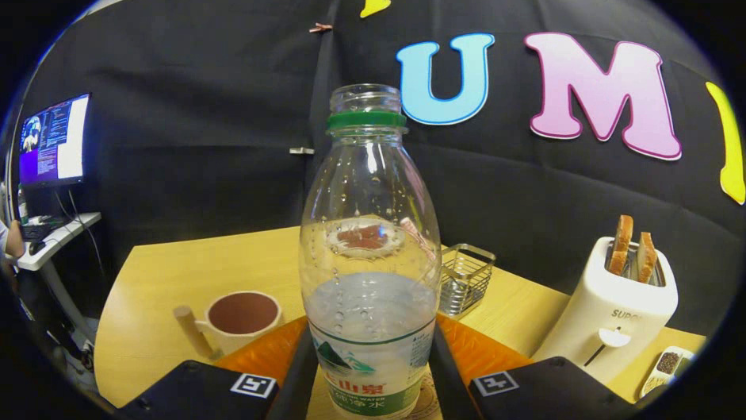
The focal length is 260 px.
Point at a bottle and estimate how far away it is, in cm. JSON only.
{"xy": [369, 256], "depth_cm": 9.2}
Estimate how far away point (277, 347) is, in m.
0.10
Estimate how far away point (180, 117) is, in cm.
73.0
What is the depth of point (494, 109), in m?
0.49
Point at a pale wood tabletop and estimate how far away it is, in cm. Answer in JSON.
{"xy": [177, 271], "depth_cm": 39.2}
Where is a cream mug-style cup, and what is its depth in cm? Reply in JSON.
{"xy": [242, 317], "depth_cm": 23.2}
